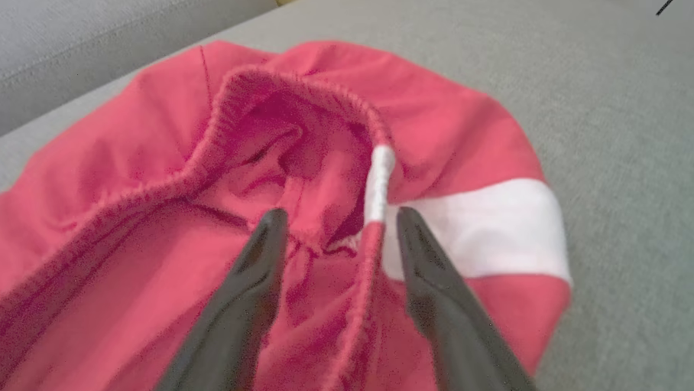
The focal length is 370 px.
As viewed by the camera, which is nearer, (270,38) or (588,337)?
(588,337)

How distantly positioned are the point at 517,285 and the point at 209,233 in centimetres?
10.7

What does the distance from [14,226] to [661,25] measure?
1.638 ft

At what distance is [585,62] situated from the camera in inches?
10.60

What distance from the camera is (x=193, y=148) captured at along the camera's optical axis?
14.8cm

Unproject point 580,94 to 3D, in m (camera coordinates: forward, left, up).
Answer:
(0.239, -0.151, 0.065)

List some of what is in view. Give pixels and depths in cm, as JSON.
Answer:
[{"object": "garment", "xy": [119, 149], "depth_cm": 14.3}]

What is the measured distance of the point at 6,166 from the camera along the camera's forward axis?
18.4cm

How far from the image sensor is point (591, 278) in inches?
5.90

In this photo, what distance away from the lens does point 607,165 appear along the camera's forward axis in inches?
7.68

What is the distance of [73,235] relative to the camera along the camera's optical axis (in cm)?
12.7

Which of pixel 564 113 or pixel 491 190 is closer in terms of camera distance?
pixel 491 190

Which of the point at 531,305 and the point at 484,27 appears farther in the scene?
the point at 484,27

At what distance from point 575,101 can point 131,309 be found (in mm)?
261

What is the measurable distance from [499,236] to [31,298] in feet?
0.519

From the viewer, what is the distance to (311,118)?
150mm

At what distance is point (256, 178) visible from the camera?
149 millimetres

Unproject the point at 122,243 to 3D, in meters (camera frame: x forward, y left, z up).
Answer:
(0.140, 0.086, -0.018)
